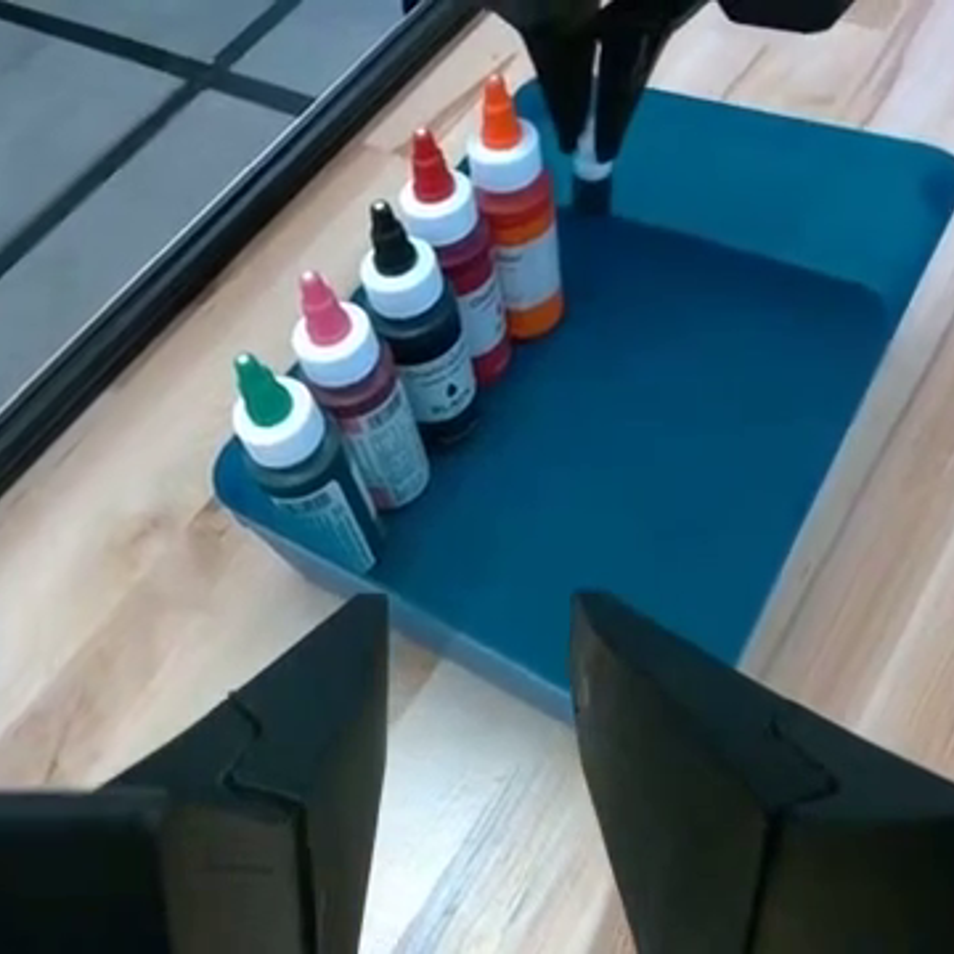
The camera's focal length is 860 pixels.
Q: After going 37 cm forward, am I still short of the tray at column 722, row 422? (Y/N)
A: N.
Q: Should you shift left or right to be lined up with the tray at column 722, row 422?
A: Right.
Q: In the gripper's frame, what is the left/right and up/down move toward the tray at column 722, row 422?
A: Right: 12.0 cm; down: 4.1 cm.
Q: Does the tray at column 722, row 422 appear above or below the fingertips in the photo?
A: Above.
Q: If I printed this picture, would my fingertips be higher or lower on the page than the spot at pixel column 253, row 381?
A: Lower.
